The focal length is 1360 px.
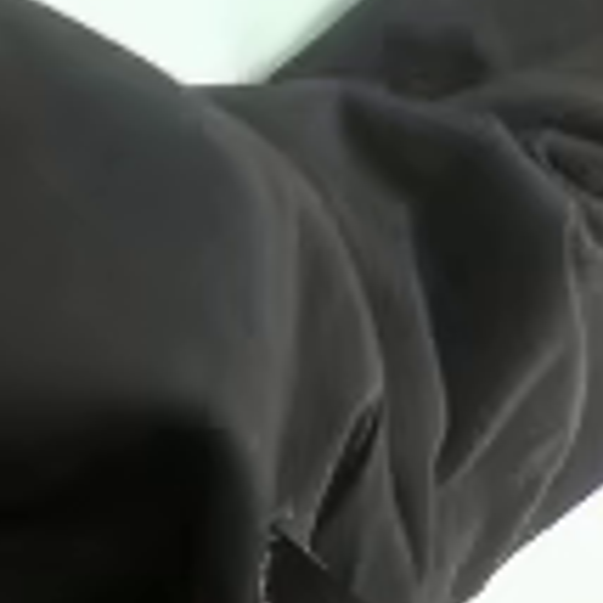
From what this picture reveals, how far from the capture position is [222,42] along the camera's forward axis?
250 millimetres

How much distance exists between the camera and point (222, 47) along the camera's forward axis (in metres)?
0.250

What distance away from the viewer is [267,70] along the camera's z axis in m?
0.262

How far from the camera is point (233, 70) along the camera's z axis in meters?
0.255

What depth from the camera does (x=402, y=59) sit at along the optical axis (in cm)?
28.2

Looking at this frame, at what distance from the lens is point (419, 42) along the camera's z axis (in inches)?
11.12

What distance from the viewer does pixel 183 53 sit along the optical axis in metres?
0.243

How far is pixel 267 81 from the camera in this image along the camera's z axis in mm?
260
